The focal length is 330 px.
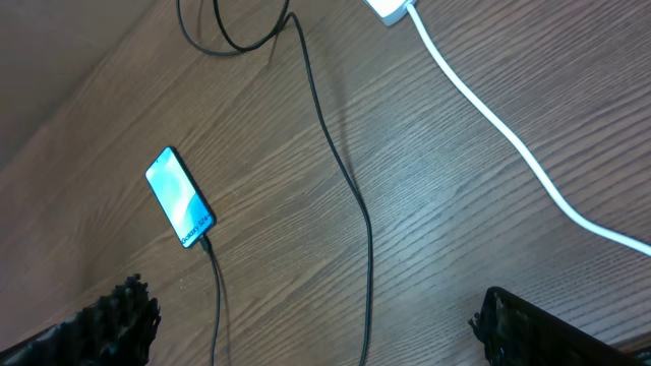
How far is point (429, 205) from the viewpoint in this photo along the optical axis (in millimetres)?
374

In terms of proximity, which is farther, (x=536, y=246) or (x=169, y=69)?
(x=169, y=69)

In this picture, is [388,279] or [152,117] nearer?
[388,279]

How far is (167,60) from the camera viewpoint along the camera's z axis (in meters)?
0.562

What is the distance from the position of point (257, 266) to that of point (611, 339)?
39.3cm

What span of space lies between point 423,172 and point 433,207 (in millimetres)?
42

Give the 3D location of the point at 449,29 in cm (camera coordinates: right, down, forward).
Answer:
(14.5, -17.4, 37.6)

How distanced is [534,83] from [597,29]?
7.1 cm

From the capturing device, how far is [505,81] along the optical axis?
0.350m

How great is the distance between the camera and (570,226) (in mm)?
319

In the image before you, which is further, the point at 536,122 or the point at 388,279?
the point at 388,279

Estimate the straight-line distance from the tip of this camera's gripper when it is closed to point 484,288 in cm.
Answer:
31.4

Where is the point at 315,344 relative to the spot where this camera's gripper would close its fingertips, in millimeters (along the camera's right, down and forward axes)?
(-8, 173, 326)

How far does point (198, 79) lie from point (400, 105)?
33.0cm

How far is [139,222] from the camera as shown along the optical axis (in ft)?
1.854

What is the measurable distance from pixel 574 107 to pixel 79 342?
0.408 metres

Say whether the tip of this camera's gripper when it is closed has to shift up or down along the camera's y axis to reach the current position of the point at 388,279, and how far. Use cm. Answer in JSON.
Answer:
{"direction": "down", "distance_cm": 8.0}

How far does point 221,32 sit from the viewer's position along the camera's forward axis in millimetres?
516

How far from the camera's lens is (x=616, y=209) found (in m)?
0.305

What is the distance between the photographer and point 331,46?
436 millimetres

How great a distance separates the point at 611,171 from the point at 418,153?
179 millimetres

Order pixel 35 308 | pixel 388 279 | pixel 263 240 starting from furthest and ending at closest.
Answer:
1. pixel 35 308
2. pixel 263 240
3. pixel 388 279

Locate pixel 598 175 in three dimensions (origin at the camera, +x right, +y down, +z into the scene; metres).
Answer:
(0.264, -0.006, 0.312)

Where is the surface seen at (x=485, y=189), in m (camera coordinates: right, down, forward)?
(0.175, 0.008, 0.352)

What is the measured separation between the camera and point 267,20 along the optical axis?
1.579ft

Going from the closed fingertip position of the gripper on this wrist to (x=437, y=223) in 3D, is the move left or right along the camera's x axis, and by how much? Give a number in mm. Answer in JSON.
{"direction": "right", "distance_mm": 130}

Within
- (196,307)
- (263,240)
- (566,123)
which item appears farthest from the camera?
(196,307)
